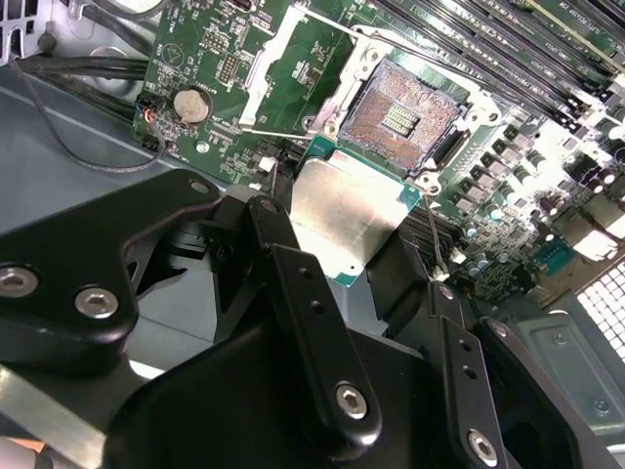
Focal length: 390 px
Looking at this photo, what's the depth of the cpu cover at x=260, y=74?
8.6 inches

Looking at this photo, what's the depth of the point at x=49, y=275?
2.5 inches

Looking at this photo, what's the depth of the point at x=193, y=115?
9.0 inches

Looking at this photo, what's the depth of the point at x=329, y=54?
8.3 inches

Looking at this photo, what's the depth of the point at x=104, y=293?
2.6 inches

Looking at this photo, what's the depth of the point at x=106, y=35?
8.8 inches

